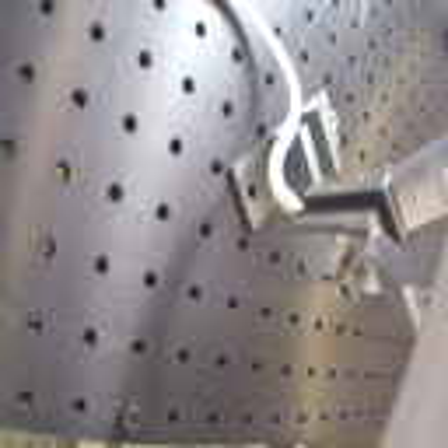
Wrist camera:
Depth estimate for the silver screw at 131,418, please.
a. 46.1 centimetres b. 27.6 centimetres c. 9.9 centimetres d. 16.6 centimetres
d
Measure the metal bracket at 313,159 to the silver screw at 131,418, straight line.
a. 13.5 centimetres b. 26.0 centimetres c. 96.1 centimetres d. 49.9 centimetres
a
